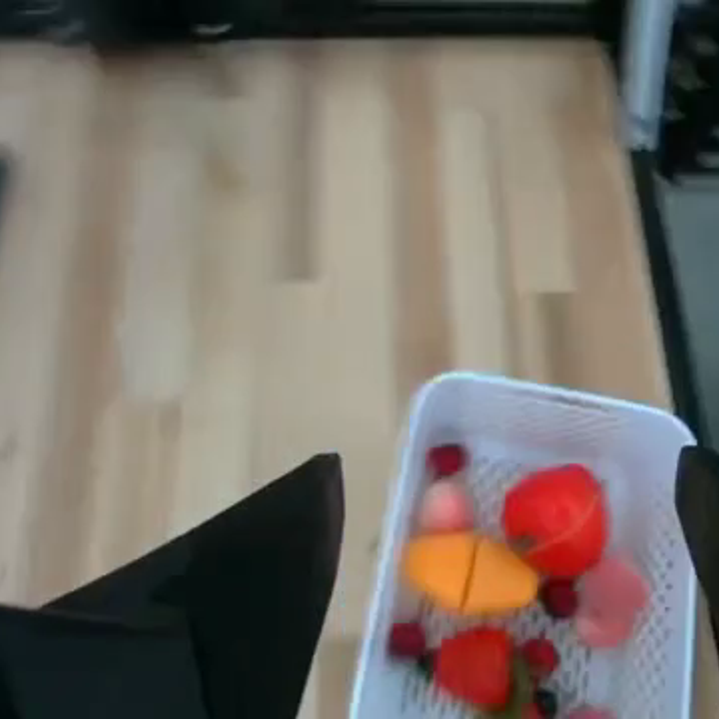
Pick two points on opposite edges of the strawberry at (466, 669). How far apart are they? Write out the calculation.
True size ≈ 4.1 cm
Edges: (434, 669), (510, 669)
Size in pixels = 510 - 434 = 76 px
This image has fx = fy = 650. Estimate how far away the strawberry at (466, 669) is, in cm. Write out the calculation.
Depth = focal length · true size / size in pixels = 650 · 4.1 / 76 = 35.1 cm
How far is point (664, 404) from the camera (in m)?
0.416
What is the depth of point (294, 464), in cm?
39.5
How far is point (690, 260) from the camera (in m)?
1.179
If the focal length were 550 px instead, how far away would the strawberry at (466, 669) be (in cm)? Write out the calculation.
Depth = focal length · true size / size in pixels = 550 · 4.1 / 76 = 29.7 cm
